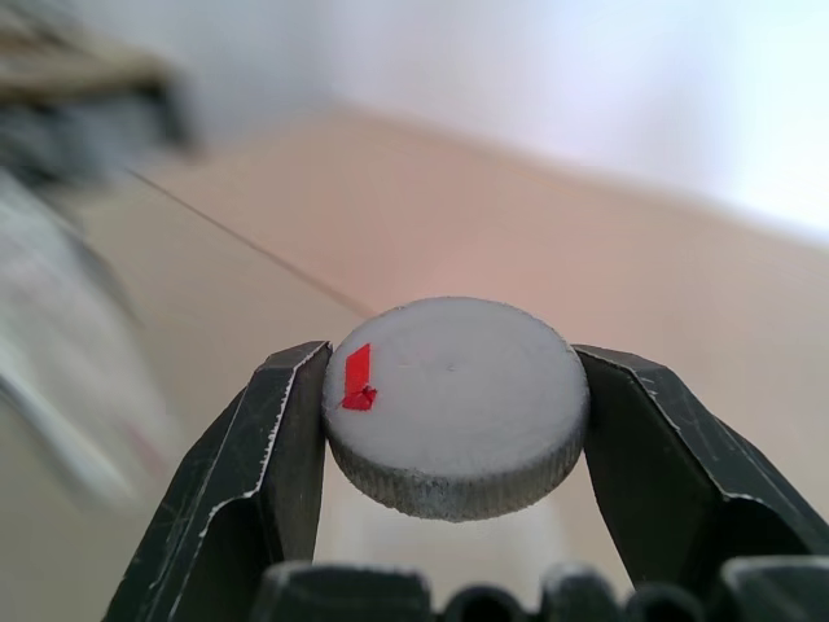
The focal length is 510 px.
Input: teleop here, will the lid @ (454, 402) fit between the pads at 6 centimeters open? Write 1 for yes and 0 for no.
Output: 1
Input: How far away does the lid @ (454, 402) sit from the point where this was shot? (Unit: cm)
Output: Approximately 8.5 centimeters
